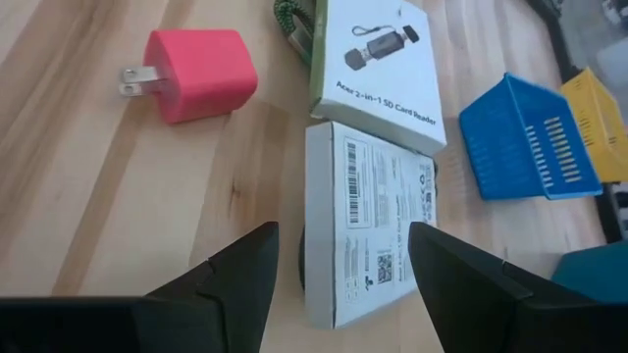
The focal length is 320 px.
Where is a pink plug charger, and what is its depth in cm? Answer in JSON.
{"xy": [201, 61], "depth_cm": 13.6}
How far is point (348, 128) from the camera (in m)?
0.147
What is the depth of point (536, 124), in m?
0.373
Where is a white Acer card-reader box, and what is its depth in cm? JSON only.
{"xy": [378, 69], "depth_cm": 18.7}
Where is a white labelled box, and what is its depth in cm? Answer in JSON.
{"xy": [368, 226], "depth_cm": 14.8}
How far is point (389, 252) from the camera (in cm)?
16.0
